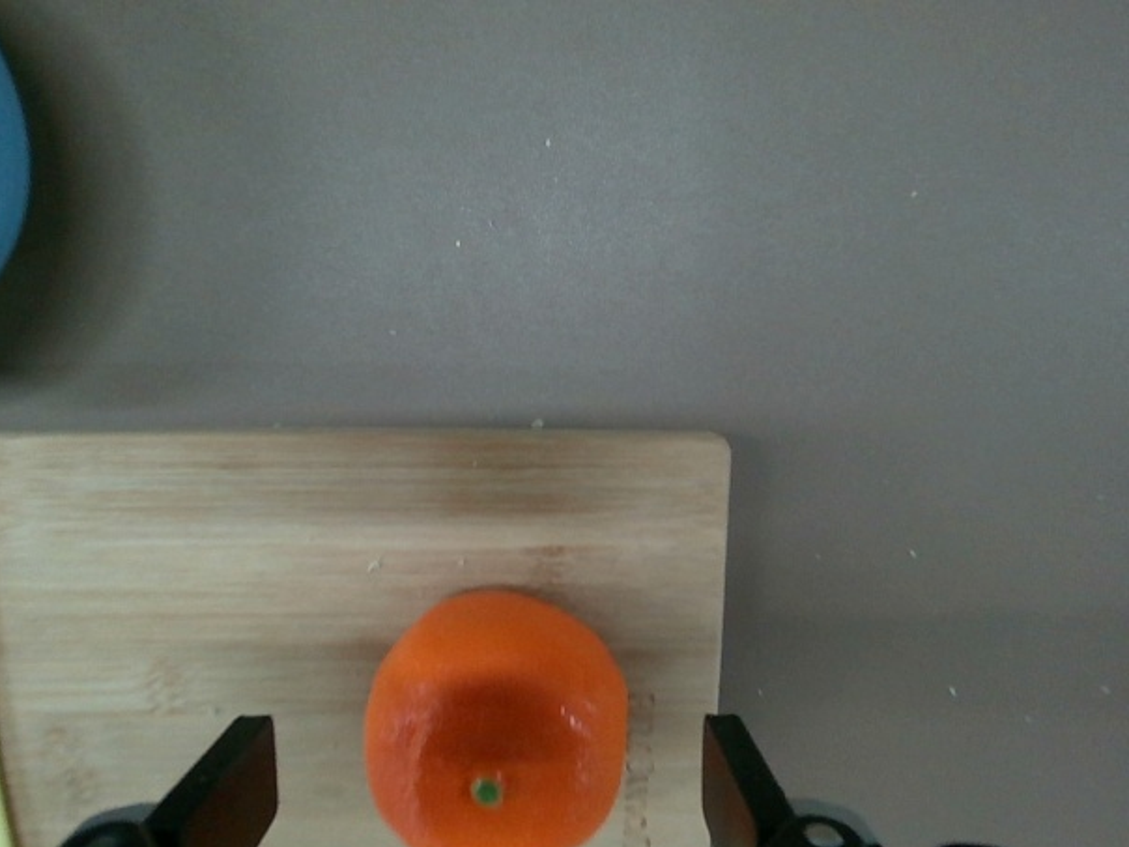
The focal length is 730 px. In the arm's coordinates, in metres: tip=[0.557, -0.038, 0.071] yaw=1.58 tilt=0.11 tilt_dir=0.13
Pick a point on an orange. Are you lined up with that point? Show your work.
Orange: at (494, 733)
Going straight down, the gripper lands at: (495, 690)
Error right in the picture: about 0.000 m
Error up in the picture: about -0.009 m
Picture right, in the arm's axes = (cos(yaw), sin(yaw)) = (cos(1.58), sin(1.58)) = (-0.009, 1.000)
Picture up, in the arm's axes = (-sin(yaw), cos(yaw)) = (-1.000, -0.009)
Move = error right * picture right + error up * picture up = 0.000 * (-0.009, 1.000) + (-0.009) * (-1.000, -0.009) = (0.009, 0.000) m
Target = tip + move = (0.557, -0.038) + (0.009, 0.000) = (0.566, -0.038) m
Length of the move = sqrt(0.009^2 + 0.000^2) = 0.009 m
Lined up (within 0.02 m)? 0.009 < 0.02, so yes
